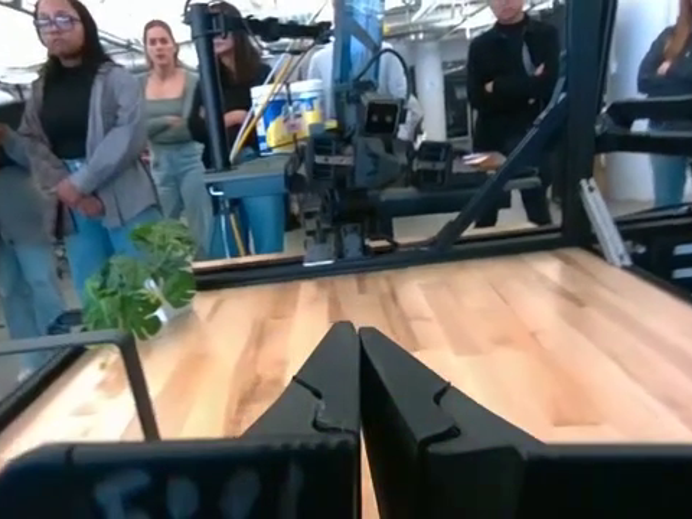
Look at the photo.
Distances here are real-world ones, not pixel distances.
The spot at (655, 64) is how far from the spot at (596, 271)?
298.0 centimetres
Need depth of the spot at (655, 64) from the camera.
294.9 centimetres
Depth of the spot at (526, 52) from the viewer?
260.4 centimetres
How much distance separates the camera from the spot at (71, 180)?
179.3 centimetres
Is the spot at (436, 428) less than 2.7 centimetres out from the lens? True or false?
false
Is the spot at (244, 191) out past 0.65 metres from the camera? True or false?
true
